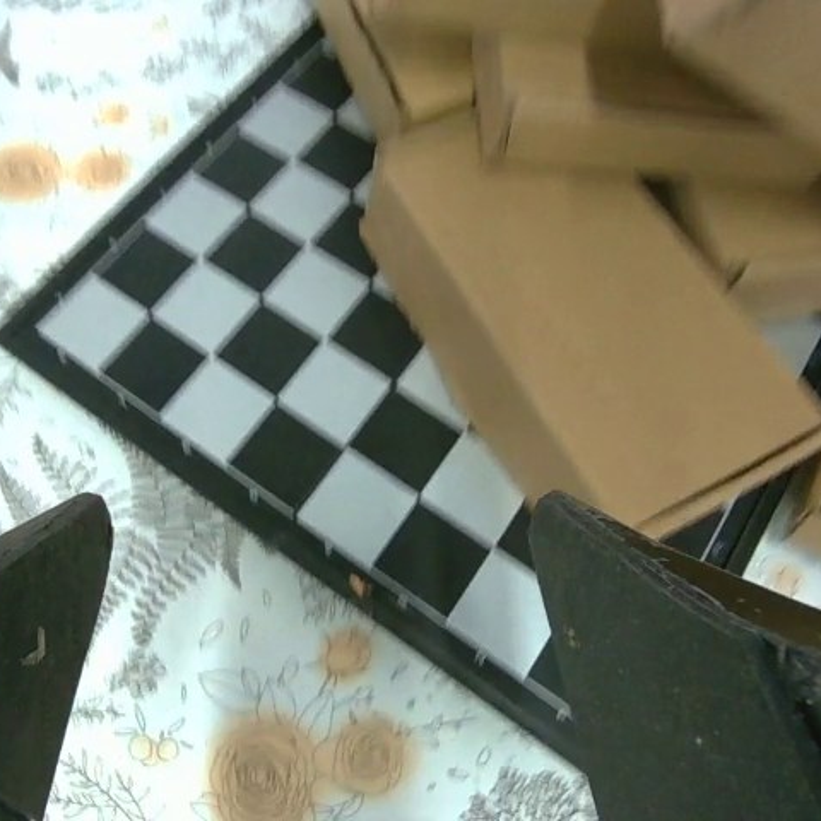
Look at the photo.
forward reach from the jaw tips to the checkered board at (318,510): 8 centimeters
